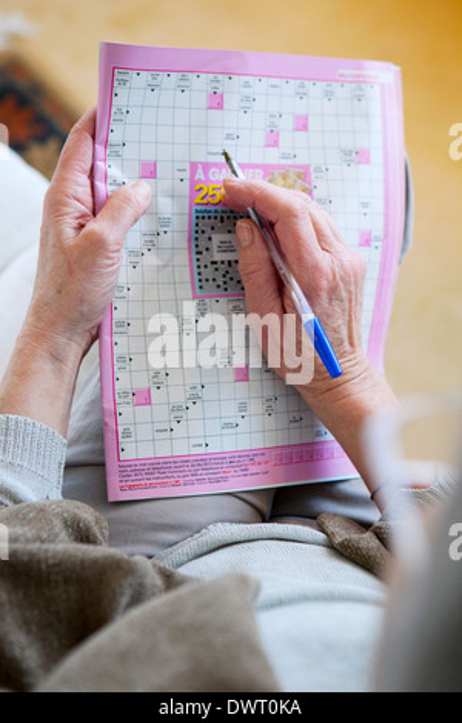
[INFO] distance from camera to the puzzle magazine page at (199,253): 63 centimetres
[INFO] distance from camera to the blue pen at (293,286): 61 centimetres
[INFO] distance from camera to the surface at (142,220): 62 centimetres
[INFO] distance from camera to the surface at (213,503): 62 centimetres
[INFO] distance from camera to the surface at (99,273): 59 centimetres
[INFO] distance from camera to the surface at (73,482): 63 centimetres
